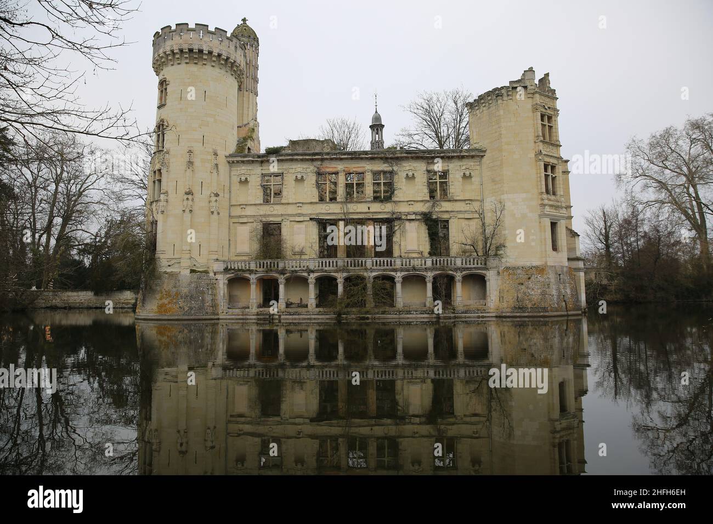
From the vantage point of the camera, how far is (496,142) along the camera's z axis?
30.3 m

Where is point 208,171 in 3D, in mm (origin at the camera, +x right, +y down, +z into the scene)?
(-10387, -6316, 30219)

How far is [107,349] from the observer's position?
15.3 metres

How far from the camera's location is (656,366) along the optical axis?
10977 millimetres

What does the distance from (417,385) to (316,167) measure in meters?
24.9

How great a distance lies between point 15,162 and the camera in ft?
20.2

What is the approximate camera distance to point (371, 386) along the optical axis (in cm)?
930

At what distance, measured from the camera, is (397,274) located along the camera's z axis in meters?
28.5

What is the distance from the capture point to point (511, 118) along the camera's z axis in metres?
29.8

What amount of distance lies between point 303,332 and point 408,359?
9.45 metres

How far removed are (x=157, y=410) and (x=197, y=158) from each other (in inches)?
998

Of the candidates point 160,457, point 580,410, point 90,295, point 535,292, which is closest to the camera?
point 160,457

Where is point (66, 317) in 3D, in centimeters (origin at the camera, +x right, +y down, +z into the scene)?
(-2185, 415, 3247)

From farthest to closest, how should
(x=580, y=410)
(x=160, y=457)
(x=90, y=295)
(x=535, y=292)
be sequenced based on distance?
(x=90, y=295), (x=535, y=292), (x=580, y=410), (x=160, y=457)

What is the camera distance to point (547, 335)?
1798cm

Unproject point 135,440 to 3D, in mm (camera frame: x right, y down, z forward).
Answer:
(-3154, 2545, 6152)

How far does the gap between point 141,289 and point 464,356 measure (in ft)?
80.8

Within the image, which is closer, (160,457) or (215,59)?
(160,457)

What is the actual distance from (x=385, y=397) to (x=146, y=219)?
3000cm

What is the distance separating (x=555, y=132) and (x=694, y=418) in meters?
27.8

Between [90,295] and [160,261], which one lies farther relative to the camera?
[90,295]
